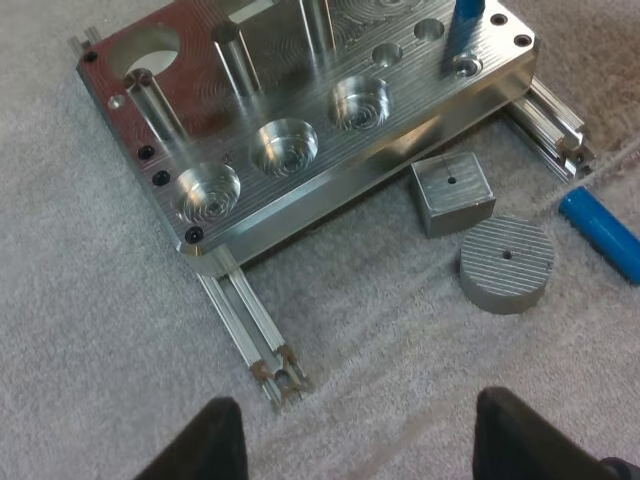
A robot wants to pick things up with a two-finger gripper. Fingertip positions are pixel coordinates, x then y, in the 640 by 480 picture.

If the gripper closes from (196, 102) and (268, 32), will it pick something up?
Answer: Yes

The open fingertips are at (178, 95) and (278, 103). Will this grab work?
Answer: No

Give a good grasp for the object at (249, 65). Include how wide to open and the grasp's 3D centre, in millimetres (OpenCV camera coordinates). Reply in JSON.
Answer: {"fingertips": [[209, 82], [270, 59]], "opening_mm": 39, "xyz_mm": [-55, -107, 363]}

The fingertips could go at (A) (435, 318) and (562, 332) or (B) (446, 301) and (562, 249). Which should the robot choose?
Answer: B

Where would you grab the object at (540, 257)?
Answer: [[441, 256], [565, 287]]

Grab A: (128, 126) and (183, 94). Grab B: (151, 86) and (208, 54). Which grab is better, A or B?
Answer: A

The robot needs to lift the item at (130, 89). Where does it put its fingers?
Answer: [[129, 131], [188, 98]]

